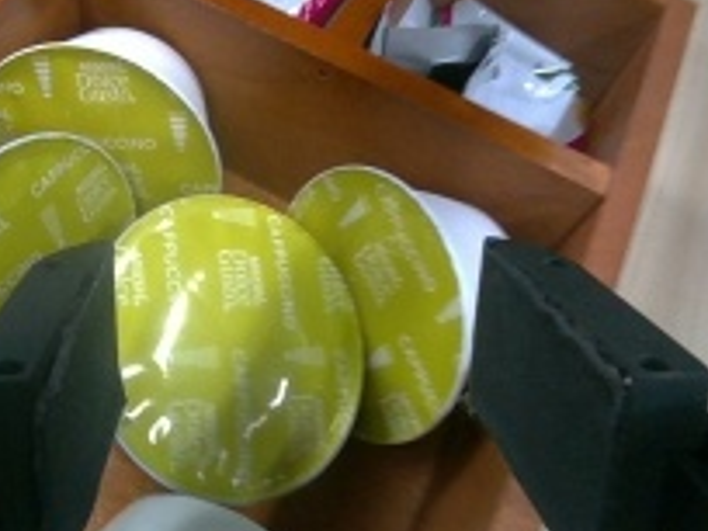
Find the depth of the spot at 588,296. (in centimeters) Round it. Roughly 8 cm.
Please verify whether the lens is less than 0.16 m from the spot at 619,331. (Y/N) Y.
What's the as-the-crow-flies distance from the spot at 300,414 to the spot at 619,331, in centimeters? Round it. Roughly 7 cm.
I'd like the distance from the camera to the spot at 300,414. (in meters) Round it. Roughly 0.13 m.
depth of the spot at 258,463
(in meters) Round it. Roughly 0.13 m.
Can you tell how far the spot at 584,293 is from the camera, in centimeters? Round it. Roughly 8 cm.
